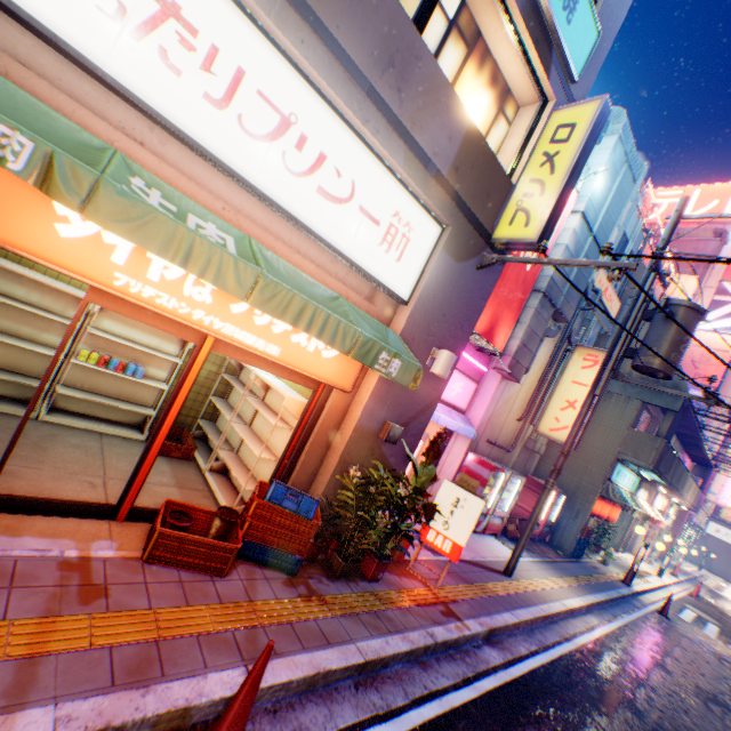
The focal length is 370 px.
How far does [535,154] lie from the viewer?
6.20m

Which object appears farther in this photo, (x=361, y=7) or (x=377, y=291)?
(x=377, y=291)

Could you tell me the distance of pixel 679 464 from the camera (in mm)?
16125

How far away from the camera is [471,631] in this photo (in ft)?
18.1

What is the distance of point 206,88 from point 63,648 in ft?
15.6

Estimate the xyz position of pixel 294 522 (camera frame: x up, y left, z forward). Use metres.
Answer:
(-2.03, 0.92, 4.73)

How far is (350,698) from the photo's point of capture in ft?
12.0

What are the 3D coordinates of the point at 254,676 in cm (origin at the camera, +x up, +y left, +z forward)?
(-231, 82, 271)

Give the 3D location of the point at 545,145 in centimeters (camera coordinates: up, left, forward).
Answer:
(368, -301, 612)

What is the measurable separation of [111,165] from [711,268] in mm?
42077

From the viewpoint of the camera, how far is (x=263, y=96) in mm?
3707

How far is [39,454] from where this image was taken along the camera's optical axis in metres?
4.73

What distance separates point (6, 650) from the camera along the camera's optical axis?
2.50m

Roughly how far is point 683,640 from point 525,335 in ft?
34.5

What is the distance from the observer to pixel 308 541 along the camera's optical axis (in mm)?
4828

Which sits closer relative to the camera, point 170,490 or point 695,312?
point 170,490

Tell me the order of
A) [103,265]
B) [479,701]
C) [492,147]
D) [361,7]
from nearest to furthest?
[103,265] < [361,7] < [479,701] < [492,147]

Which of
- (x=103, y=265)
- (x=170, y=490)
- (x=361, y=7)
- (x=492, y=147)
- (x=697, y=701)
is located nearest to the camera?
(x=103, y=265)

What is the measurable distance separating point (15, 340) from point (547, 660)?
9.72 m

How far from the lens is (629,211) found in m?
12.6

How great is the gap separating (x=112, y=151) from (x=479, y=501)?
22.4 ft

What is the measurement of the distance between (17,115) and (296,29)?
8.47 ft

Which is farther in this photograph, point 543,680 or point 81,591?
point 543,680
